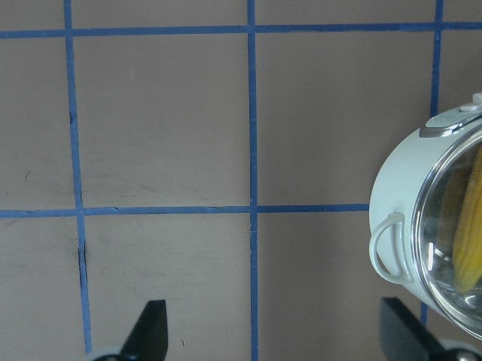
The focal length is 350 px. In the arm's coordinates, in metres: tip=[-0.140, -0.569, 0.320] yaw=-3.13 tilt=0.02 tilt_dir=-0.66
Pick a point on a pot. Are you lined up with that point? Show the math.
Pot: at (399, 189)
Going straight down, the gripper lands at: (256, 202)
Offset right in the image ≈ 0.153 m
Offset up in the image ≈ 0.027 m
Image right, in the arm's axes = (cos(yaw), sin(yaw)) = (cos(-3.13), sin(-3.13)) = (-1.000, -0.012)
Image up, in the arm's axes = (-sin(yaw), cos(yaw)) = (0.012, -1.000)
Move = offset right × image right + offset up × image up = 0.153 × (-1.000, -0.012) + 0.027 × (0.012, -1.000) = (-0.153, -0.029) m
Target = tip + move = (-0.140, -0.569) + (-0.153, -0.029) = (-0.293, -0.598) m
Length of the move = √((-0.153)² + (-0.029)²) = 0.156 m
Lined up (within 0.02 m)? 0.156 ≥ 0.02, so no
